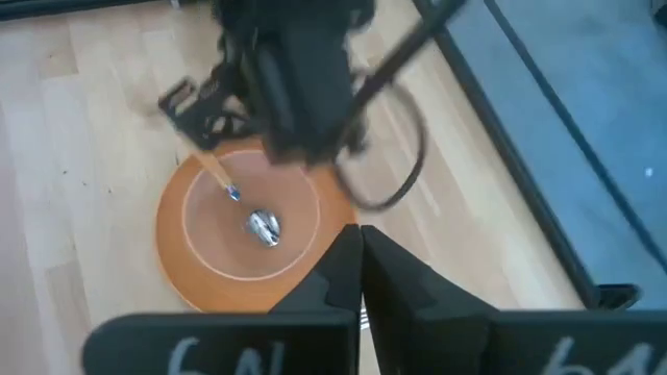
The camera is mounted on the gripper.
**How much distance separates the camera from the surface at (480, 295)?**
The estimated depth of the surface at (480, 295) from the camera is 0.473 m.

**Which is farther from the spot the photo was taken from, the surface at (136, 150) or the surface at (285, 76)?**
Between the surface at (136, 150) and the surface at (285, 76), the object deeper in the scene is the surface at (136, 150).

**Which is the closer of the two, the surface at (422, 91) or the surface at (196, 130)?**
Measured from the camera, the closer of the surface at (422, 91) and the surface at (196, 130) is the surface at (196, 130).

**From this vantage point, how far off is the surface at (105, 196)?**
Looking through the camera, the surface at (105, 196) is about 0.424 m away.

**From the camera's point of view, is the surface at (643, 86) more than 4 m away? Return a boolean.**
false

